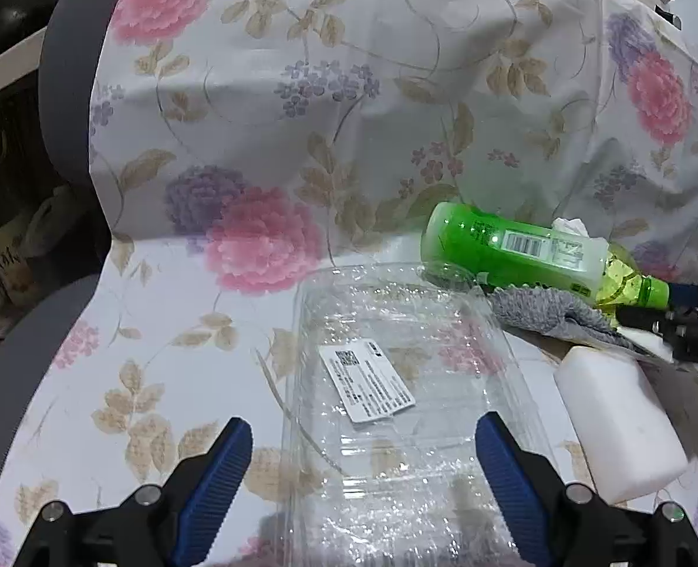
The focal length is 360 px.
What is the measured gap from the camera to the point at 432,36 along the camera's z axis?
8.99 inches

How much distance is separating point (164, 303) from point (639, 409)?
0.354m

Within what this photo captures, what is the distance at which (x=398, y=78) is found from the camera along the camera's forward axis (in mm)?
244

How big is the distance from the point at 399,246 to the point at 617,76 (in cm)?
29.7

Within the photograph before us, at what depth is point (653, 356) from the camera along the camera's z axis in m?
0.191

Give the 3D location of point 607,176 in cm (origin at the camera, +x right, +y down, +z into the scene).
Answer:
(26.1, -12.0, 29.1)

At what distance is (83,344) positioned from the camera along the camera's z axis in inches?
9.03

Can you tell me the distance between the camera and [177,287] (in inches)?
11.26

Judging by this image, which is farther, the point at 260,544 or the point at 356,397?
the point at 356,397

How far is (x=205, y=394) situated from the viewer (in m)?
0.207

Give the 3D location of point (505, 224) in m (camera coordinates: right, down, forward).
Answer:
(0.122, -0.049, 0.264)

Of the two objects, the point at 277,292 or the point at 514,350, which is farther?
the point at 277,292

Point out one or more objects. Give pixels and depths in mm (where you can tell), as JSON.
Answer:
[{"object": "clear plastic tray", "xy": [400, 405]}, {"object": "flowered chair cover", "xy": [306, 112], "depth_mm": 252}, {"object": "white block", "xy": [620, 429], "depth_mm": 146}]

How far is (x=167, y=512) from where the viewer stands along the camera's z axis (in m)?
0.062

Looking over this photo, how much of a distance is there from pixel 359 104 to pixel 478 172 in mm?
123

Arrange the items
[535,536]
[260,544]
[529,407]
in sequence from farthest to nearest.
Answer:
[529,407]
[260,544]
[535,536]

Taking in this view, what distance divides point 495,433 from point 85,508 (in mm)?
211

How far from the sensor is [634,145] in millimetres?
270
